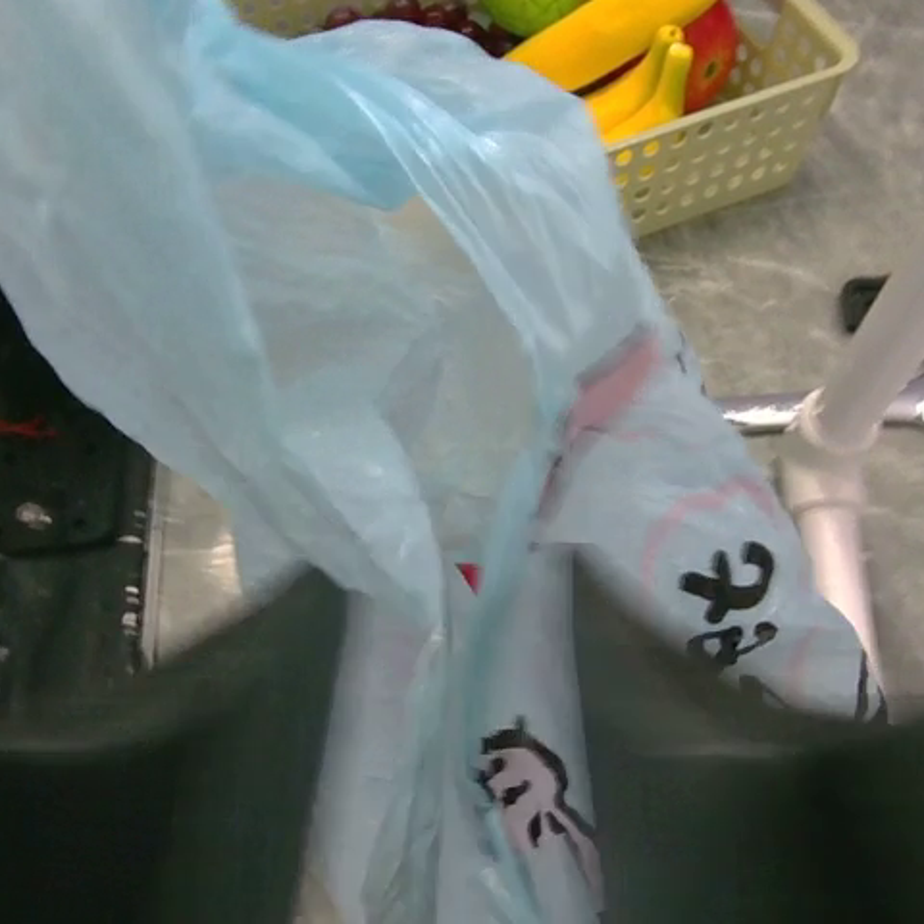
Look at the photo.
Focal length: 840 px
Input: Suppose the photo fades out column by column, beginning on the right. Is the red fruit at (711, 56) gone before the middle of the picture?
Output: yes
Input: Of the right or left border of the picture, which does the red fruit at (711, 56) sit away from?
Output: left
